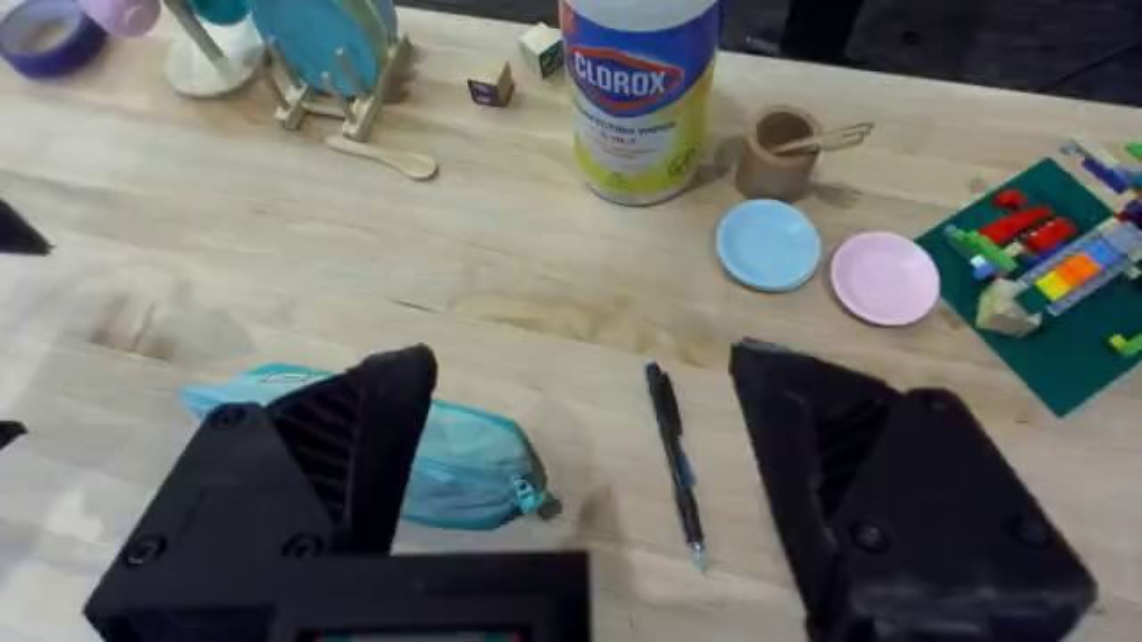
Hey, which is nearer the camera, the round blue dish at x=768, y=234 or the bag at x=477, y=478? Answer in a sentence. Between the round blue dish at x=768, y=234 and the bag at x=477, y=478, the lens is nearest to the bag.
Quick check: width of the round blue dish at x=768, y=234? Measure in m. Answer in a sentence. In reality, the round blue dish at x=768, y=234 is 0.080 metres wide.
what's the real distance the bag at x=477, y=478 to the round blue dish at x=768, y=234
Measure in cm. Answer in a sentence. In the real scene, the bag at x=477, y=478 and the round blue dish at x=768, y=234 are separated by 29.3 centimetres, point to point.
